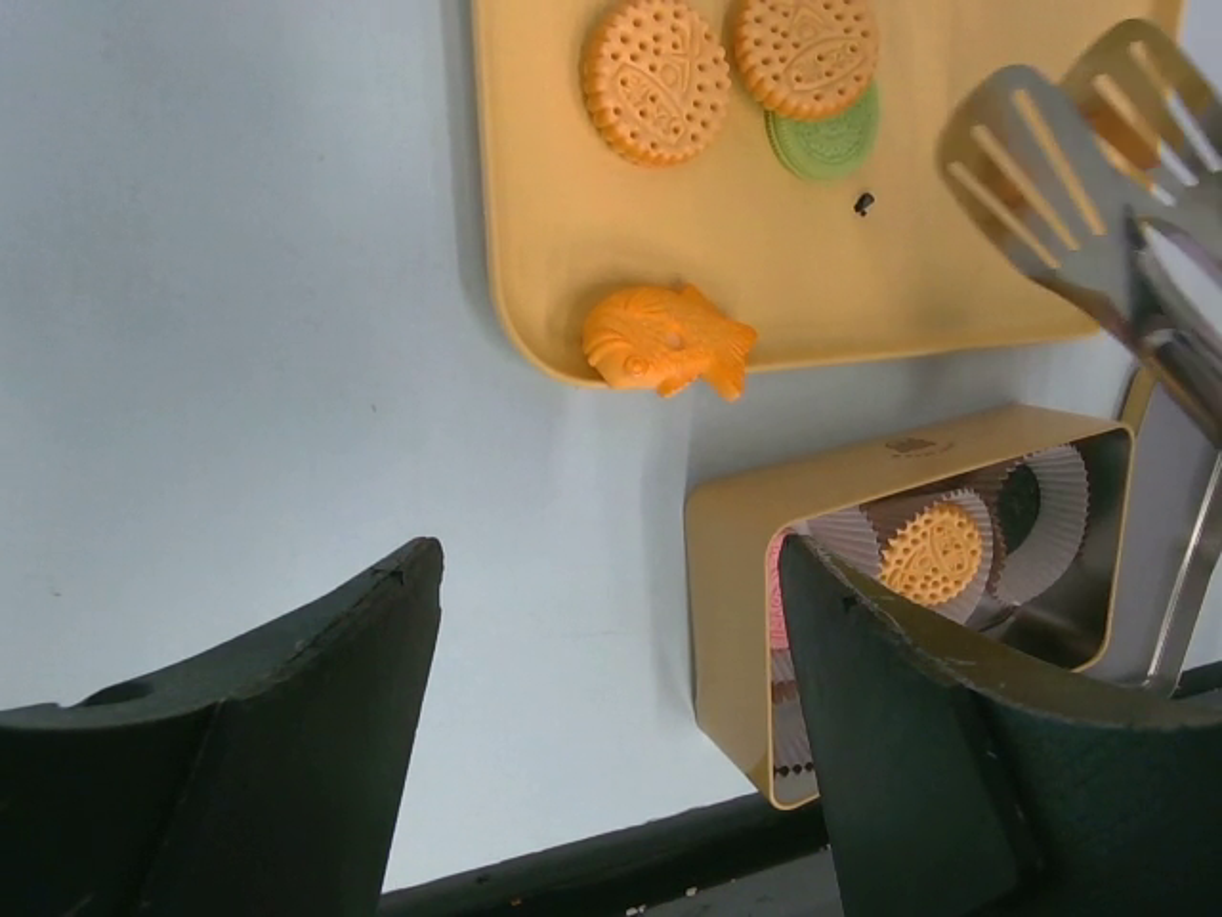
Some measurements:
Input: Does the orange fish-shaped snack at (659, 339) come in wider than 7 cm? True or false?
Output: False
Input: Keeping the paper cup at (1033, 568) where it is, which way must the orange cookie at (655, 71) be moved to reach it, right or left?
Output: right
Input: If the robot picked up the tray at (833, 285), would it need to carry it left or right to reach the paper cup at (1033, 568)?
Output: right
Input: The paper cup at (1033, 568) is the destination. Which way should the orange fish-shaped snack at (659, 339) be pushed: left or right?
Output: right
